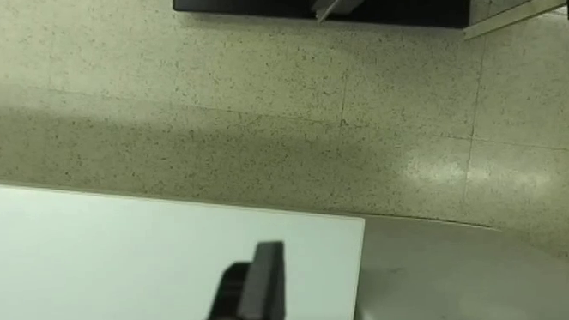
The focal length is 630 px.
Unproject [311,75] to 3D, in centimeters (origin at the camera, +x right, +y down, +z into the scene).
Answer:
(7.0, -20.9, 159.1)

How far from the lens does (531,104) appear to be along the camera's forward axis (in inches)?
64.00

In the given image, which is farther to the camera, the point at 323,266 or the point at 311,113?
the point at 311,113

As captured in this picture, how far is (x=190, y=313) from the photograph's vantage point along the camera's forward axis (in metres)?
0.704

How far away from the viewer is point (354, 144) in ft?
5.267

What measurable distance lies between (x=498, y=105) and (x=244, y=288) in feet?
5.250

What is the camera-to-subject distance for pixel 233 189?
5.231 ft

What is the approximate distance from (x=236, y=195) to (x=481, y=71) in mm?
708

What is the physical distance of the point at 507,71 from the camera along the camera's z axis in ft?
5.308

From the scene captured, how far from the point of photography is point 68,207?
68.9 centimetres

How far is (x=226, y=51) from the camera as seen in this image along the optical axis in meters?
1.577

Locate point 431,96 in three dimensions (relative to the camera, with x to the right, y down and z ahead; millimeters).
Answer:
(379, -164, 1609)

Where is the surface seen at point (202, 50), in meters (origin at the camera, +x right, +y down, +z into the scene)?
(-0.195, -0.265, 1.575)

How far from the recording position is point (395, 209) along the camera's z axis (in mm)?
1620

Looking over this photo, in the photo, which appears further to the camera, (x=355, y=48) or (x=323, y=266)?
(x=355, y=48)

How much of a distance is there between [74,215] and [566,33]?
1.398m

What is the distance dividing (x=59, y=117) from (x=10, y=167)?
167 millimetres

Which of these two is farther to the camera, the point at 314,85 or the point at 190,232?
the point at 314,85

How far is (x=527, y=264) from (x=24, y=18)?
124.9 cm

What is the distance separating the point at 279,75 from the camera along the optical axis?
1.586m

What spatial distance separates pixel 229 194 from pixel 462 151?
0.612m
